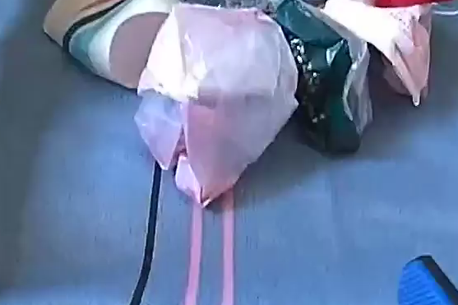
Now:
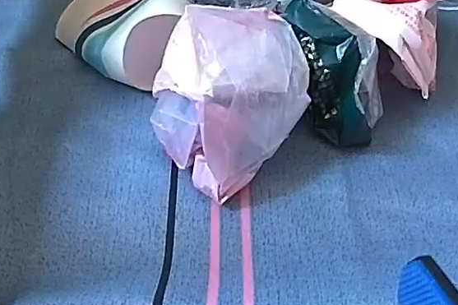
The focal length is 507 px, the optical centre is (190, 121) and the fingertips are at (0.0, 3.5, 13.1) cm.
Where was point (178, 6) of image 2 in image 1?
[166, 4]
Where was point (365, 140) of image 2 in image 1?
[353, 145]
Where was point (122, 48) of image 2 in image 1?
[109, 44]
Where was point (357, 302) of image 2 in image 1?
out of view
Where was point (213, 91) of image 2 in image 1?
[198, 92]
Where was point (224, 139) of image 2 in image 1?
[209, 141]
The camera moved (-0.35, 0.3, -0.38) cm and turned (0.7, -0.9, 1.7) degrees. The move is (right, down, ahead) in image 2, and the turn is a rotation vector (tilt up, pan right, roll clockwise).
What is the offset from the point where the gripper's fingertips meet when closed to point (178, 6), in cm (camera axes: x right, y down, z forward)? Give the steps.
Match in image 1: (166, 4)
Lens distortion: small
Corrected for the turn = (166, 4) rotated by (-0.7, 0.9, -1.7) degrees = (171, 11)
Parallax in x = 171 - 178 = -7 px, too small to triangulate
Depth ≈ 26.3 cm
Right of the camera ≈ -0.7 cm
Down from the camera ≈ -6.1 cm
From the fingertips = (right, down, depth) - fingertips = (-0.7, -6.1, 26.3) - (0.0, 3.5, 13.1) = (-0.7, -9.6, 13.2) cm
Is that point where the fingertips would close? no
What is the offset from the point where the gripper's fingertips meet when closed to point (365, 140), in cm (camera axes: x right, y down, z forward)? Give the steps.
Match in image 1: (353, 145)
Lens distortion: small
Corrected for the turn = (353, 145) rotated by (-0.7, 0.9, -1.7) degrees = (363, 146)
Parallax in y = 146 - 140 = 6 px, too small to triangulate
Depth ≈ 25.5 cm
Right of the camera ≈ 9.2 cm
Down from the camera ≈ 1.0 cm
From the fingertips = (right, down, depth) - fingertips = (9.2, 1.0, 25.5) - (0.0, 3.5, 13.1) = (9.2, -2.5, 12.4) cm
Is that point where the fingertips would close? no
